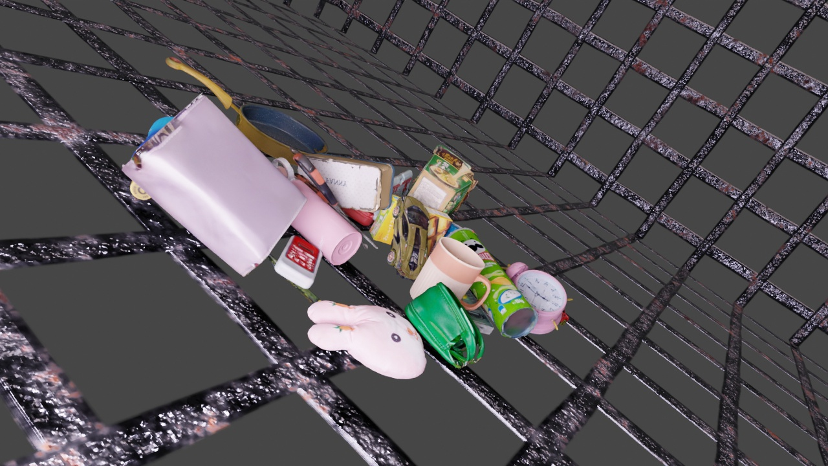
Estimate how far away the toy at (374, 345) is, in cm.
75.1
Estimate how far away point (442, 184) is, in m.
1.15
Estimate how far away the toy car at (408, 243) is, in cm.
104.0
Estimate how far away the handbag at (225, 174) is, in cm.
76.5
